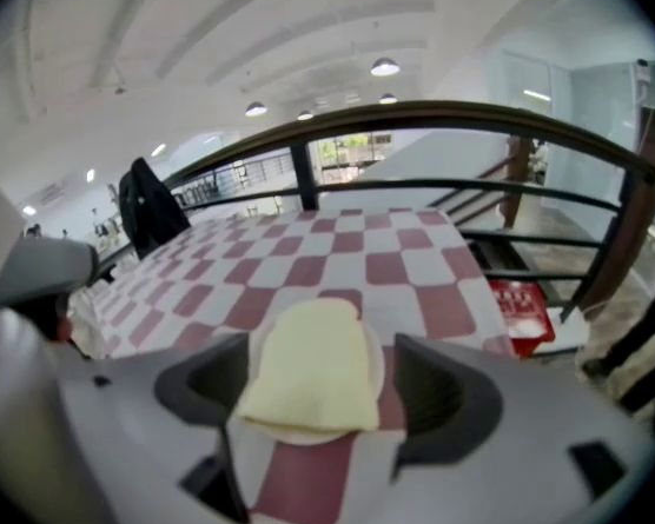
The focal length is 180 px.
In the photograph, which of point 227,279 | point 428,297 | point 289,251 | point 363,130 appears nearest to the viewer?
point 428,297

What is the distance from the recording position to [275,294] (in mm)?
268

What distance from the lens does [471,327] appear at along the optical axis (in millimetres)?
172

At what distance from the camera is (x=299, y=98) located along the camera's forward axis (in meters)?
4.56

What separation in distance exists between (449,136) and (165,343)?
7.400 ft

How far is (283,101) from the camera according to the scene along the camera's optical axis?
467.8 centimetres

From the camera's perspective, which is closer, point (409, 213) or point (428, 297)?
point (428, 297)

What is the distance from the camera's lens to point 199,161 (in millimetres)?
653

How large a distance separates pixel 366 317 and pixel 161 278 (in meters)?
0.50

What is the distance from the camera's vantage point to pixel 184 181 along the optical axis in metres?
0.78

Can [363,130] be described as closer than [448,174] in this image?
Yes

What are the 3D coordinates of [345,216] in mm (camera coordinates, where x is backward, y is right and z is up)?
(-470, 50, 124)

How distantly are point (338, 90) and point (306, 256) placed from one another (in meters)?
6.54

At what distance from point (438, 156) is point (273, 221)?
5.839 feet

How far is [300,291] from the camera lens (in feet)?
0.88

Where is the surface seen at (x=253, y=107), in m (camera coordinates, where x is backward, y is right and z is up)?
(-3.077, -1.674, 3.596)

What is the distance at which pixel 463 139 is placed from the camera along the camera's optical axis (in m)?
1.27

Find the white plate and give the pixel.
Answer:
(298, 437)
